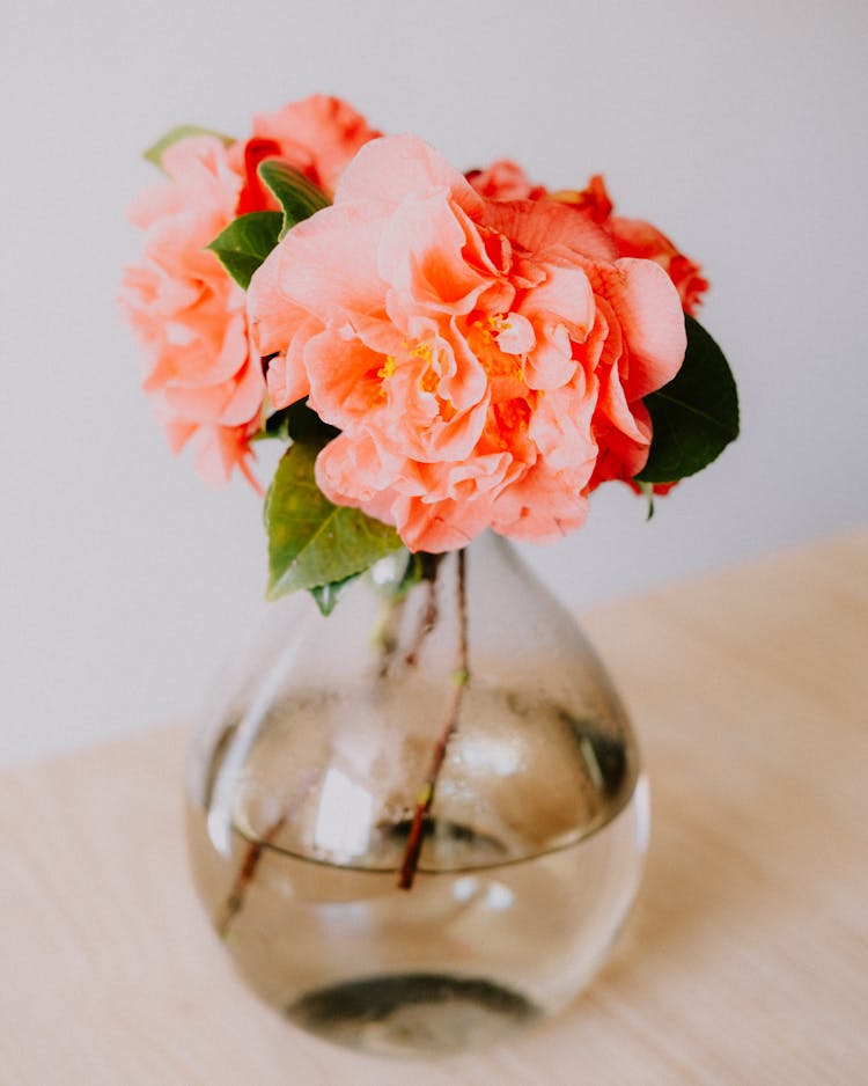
Prompt: In the actual world, the clear glass vase at <419, 807> is how far from the coral pink camellia flower at <463, 351> in millimetres?
Response: approximately 141 millimeters

Prompt: In the actual world, the brown stem in water at <442, 740> is how far from the green leaf at <692, 412> in millimetres?
Response: approximately 113 millimeters

Prompt: In the actual world, the surface at <177, 255> is how far from the surface at <291, 153> in millimetres?
Response: approximately 38 millimeters

Prompt: In the actual world, the surface at <314, 679> is how far from the surface at <515, 405> in millimetres?
Response: approximately 119 millimeters

Prompt: How far off is the coral pink camellia flower at <463, 351> from whoever took this picture in millimetres?
Response: approximately 437 millimeters

Prompt: I'd like the distance from the camera to the green leaf at <692, 412>. (in millimetres)
Response: approximately 477 millimeters

Prompt: Work out how far the brown stem in water at <442, 740> is from the camera's viewpoint. (in millimetres)
Response: approximately 523 millimeters

Prompt: Which is the closer of the two, the surface at <515, 405> or the clear glass vase at <419, 807>?
Response: the surface at <515, 405>

